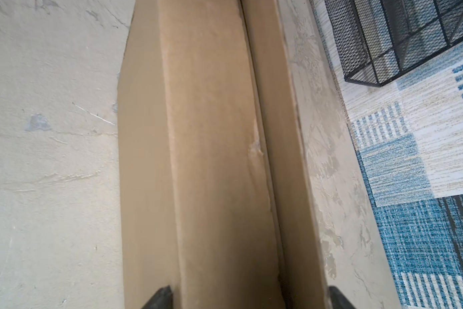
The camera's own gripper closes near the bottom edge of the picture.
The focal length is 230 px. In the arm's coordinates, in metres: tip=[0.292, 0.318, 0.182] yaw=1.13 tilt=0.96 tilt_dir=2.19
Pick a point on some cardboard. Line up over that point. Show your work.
Cardboard: pixel (202, 237)
Going straight down, the gripper lands at: (244, 303)
Error right in the picture ≈ -0.021 m
Error up in the picture ≈ 0.024 m
Picture right, in the arm's axes = (cos(yaw), sin(yaw)) = (cos(1.13), sin(1.13)) = (0.427, 0.904)
Picture up, in the arm's axes = (-sin(yaw), cos(yaw)) = (-0.904, 0.427)
Move = error right × picture right + error up × picture up = -0.021 × (0.427, 0.904) + 0.024 × (-0.904, 0.427) = (-0.031, -0.009) m
Goal = tip + move = (0.292, 0.318) + (-0.031, -0.009) = (0.261, 0.309) m
Length of the move = √((-0.031)² + (-0.009)²) = 0.032 m
Lined up before moving (within 0.02 m)? 0.032 ≥ 0.02, so no
